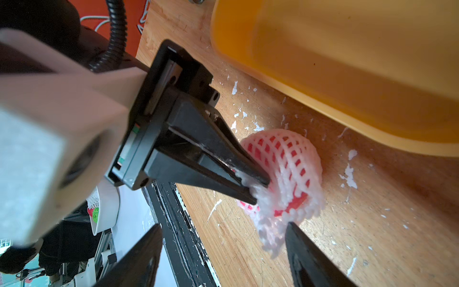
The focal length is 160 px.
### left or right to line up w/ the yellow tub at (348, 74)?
right

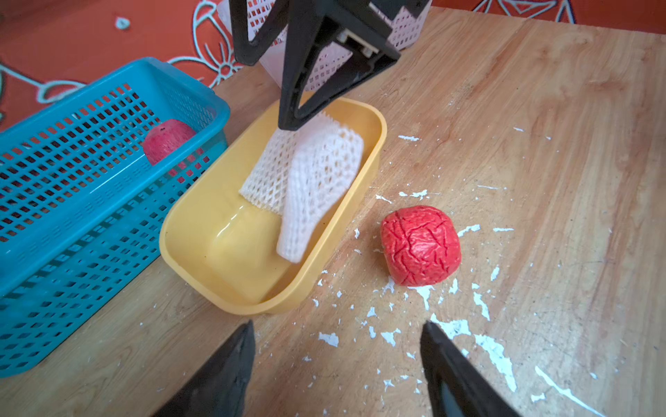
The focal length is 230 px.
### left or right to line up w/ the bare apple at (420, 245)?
right

